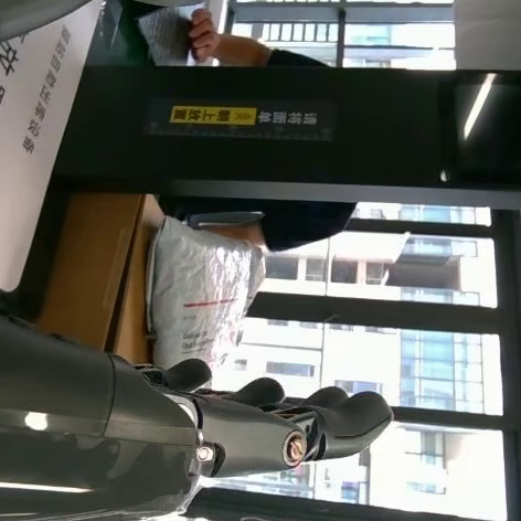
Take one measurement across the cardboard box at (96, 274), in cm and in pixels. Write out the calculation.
Actual size ≈ 10.2 cm
Endpoints: (52, 271), (144, 279)
Size in pixels = √((144 - 52)² + (279 - 271)²) = 92 px
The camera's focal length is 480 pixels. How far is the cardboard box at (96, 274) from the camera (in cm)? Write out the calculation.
Depth = focal length × actual size / size in pixels = 480 × 10.2 / 92 = 53.2 cm
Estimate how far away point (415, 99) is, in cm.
51.8
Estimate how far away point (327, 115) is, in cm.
52.4
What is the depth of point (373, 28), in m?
3.92
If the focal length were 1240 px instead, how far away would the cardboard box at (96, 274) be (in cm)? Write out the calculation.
Depth = focal length × actual size / size in pixels = 1240 × 10.2 / 92 = 137.5 cm
